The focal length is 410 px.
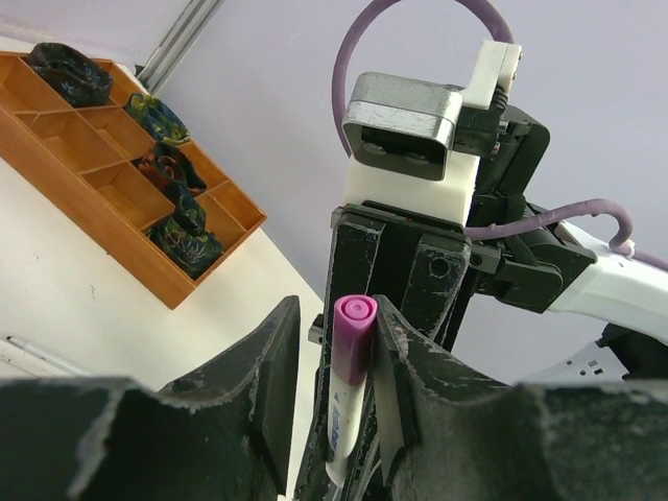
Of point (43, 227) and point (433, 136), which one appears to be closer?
point (433, 136)

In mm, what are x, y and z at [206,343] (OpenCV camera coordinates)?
(-160, 112, 483)

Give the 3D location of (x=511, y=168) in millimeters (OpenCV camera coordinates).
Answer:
(103, -49, 244)

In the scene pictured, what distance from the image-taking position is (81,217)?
17.44 inches

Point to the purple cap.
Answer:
(354, 331)

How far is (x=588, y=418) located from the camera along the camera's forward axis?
32mm

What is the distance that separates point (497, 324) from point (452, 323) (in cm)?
61.6

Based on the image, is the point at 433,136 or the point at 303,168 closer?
the point at 433,136

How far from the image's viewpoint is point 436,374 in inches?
3.06

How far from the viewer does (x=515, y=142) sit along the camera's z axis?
0.231 m

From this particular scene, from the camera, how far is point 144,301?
0.453 m

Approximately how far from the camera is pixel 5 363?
315 millimetres

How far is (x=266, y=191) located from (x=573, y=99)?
557mm

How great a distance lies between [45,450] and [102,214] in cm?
47.3

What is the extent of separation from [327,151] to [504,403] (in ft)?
2.467

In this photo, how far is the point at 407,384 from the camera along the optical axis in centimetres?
7.3

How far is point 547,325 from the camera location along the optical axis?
0.742m

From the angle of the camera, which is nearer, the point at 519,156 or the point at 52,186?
the point at 519,156
